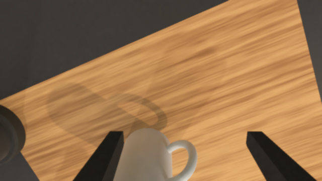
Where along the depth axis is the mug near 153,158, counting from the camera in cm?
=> 25.1 centimeters
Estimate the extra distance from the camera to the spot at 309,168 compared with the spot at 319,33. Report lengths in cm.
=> 5.3 centimeters
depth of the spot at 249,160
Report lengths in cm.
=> 32.7 centimeters
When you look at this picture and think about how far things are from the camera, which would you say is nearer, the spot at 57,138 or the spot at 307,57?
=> the spot at 307,57
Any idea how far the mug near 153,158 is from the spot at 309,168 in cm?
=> 24.0 centimeters
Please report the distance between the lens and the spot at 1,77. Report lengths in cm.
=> 30.2 centimeters
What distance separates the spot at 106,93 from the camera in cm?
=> 30.4 centimeters
